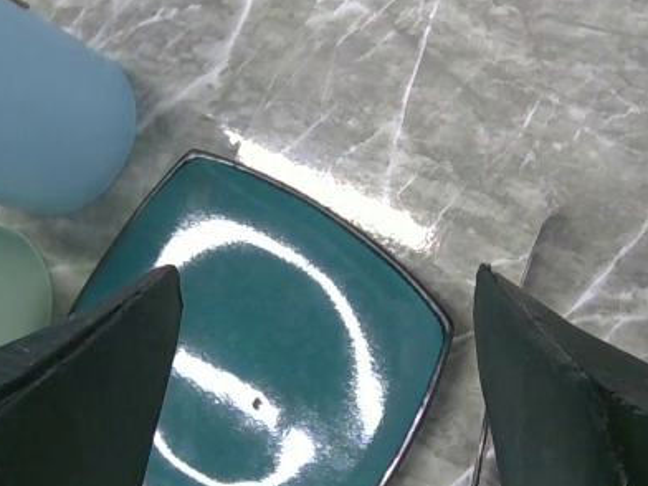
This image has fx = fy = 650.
Prompt: How far ahead, along the approach direction, is the teal plate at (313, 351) from the gripper fingers in inches?
Response: About 2.6 inches, forward only.

Prompt: The teal plate is on the left or the right of the end effector?
Response: Left, judging by the image.

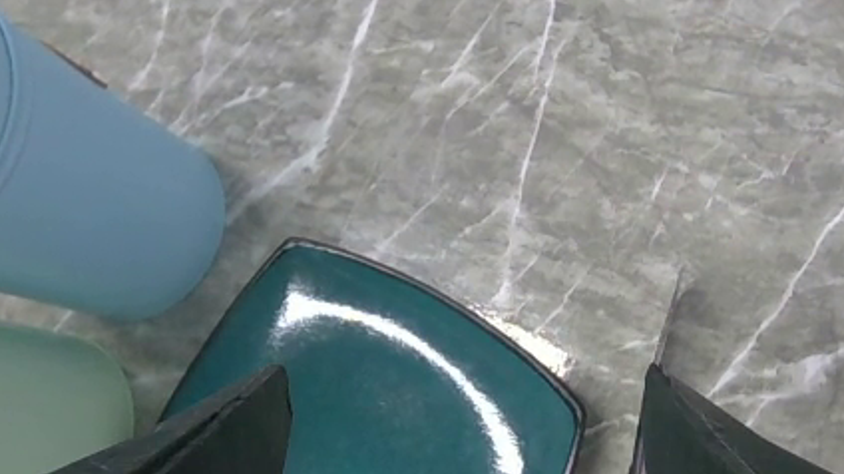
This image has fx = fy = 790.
Prompt: How far ahead, along the approach direction, is the teal plate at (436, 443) from the gripper fingers in inches?
Response: About 3.5 inches, forward only.

Prompt: The teal plate is on the left or the right of the end effector?
Response: Left, judging by the image.

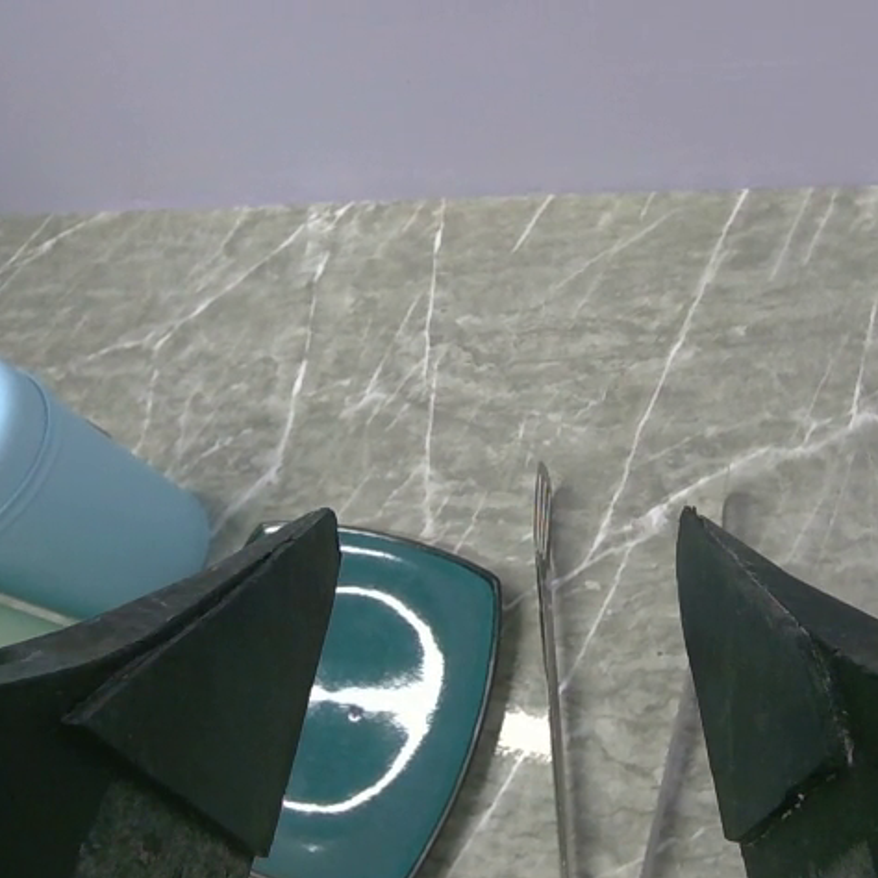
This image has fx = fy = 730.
Prompt: How far ahead, along the approach direction, is the teal plate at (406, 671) from the gripper fingers in inches?
Response: About 3.0 inches, forward only.

Prompt: The teal plate is on the left or the right of the end effector?
Response: Left, judging by the image.

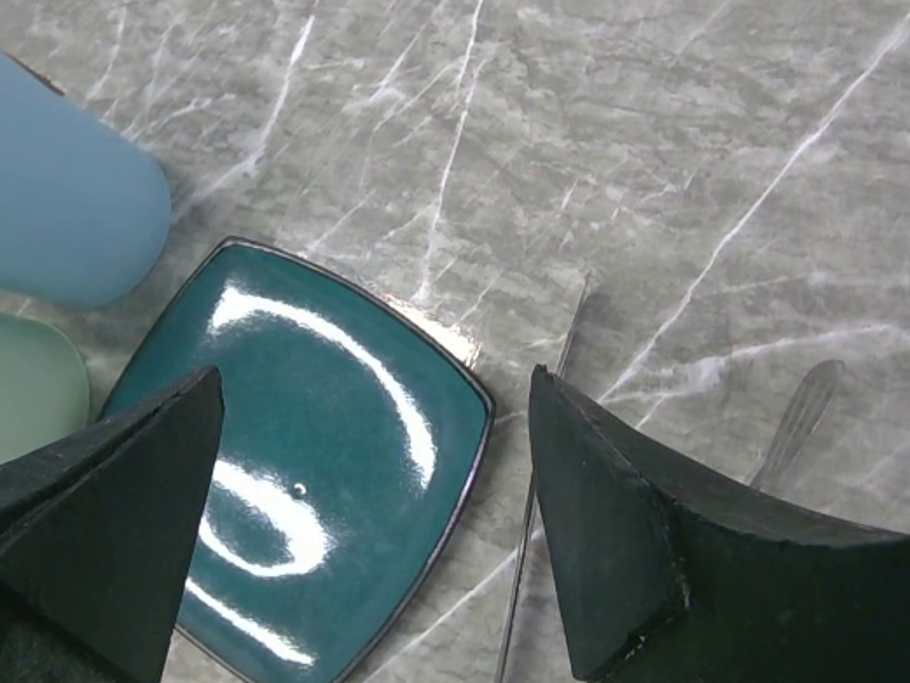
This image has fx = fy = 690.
Prompt: How far ahead, along the approach direction, is the teal plate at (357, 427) from the gripper fingers in inches?
Response: About 3.3 inches, forward only.

Prompt: The teal plate is on the left or the right of the end effector?
Response: Left, judging by the image.

